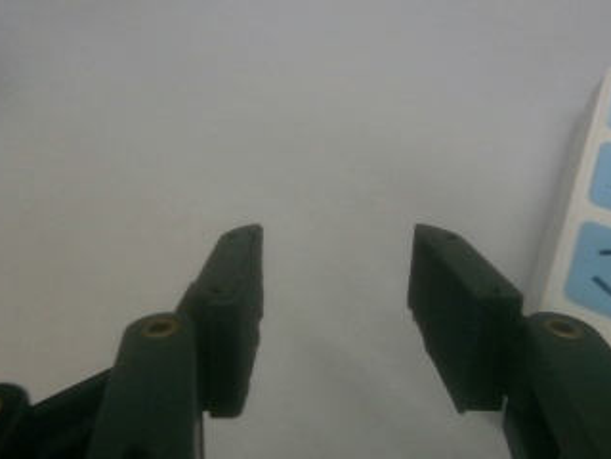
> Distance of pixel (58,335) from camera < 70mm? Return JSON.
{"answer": false}
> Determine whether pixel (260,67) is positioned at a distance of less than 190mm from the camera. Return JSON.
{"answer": false}
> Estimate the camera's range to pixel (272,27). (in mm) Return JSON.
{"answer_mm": 275}
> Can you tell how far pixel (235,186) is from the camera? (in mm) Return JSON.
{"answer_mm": 204}
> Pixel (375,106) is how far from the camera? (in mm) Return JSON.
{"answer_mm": 227}
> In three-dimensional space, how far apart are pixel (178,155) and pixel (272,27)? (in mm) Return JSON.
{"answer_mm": 120}
